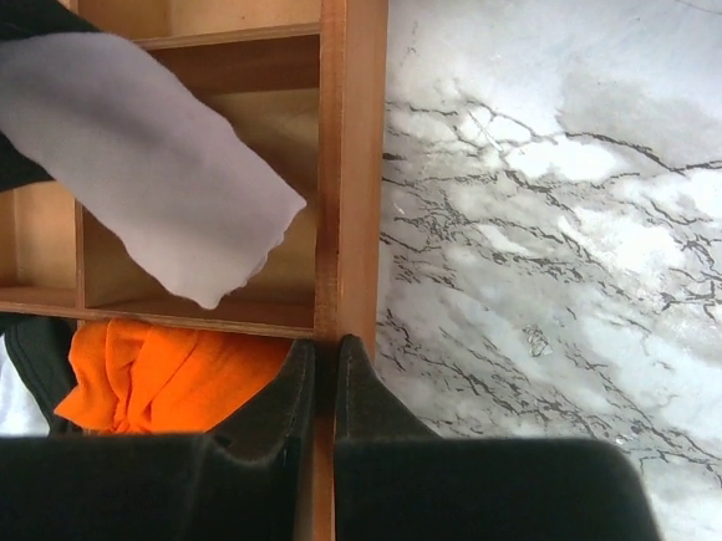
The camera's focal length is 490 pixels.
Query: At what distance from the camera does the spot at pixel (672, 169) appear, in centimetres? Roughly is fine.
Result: It's 15 centimetres away.
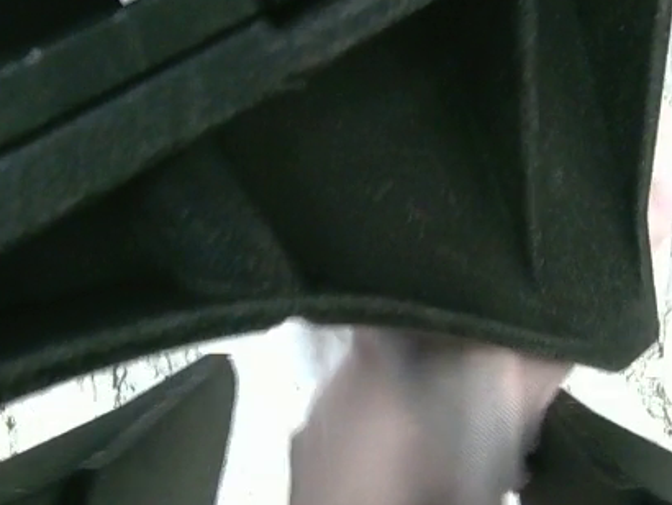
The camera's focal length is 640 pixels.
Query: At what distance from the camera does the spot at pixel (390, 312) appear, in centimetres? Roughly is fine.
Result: It's 7 centimetres away.
